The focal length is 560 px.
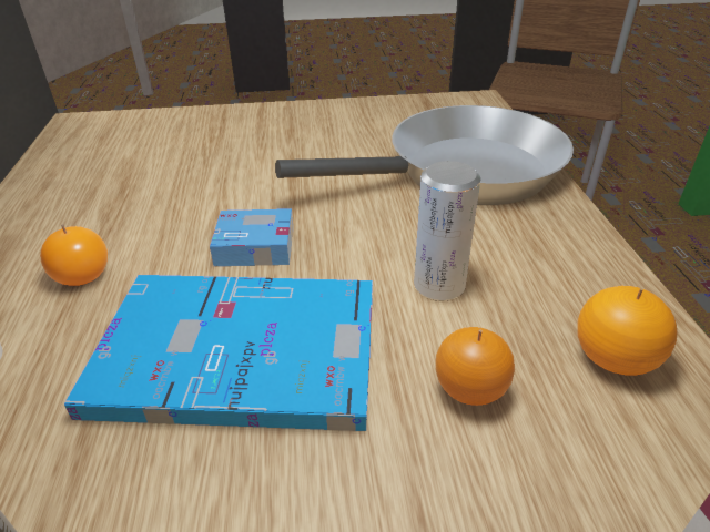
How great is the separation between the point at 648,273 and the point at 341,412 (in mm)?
378

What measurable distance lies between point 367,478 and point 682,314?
35.6cm

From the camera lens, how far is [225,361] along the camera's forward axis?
47.5 centimetres

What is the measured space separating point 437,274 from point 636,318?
0.176 m

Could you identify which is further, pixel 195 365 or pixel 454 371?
pixel 195 365

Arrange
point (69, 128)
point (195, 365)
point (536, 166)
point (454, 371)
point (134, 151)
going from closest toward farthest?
point (454, 371) < point (195, 365) < point (536, 166) < point (134, 151) < point (69, 128)

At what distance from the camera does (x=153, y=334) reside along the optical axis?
0.503 metres

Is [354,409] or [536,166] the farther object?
[536,166]

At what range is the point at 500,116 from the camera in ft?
2.752

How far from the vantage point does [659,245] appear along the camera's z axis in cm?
198.7

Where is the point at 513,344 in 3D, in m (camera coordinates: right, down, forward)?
(0.146, 0.072, 0.515)

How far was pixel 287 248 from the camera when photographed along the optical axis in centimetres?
60.1

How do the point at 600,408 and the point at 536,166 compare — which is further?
the point at 536,166

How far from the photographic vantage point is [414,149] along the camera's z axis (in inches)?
32.03

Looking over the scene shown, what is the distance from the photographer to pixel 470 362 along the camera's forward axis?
427 mm

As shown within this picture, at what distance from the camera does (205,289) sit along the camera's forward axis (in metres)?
0.551

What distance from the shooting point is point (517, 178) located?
2.463ft

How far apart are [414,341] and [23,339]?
0.369m

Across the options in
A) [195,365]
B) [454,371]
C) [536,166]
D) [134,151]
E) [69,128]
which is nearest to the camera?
[454,371]

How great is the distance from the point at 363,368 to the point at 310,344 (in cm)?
5.5

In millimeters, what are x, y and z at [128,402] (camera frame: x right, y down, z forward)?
(-180, 109, 442)

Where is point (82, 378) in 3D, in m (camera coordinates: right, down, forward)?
(-0.226, 0.094, 0.462)

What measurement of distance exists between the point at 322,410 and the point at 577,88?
73.67 inches
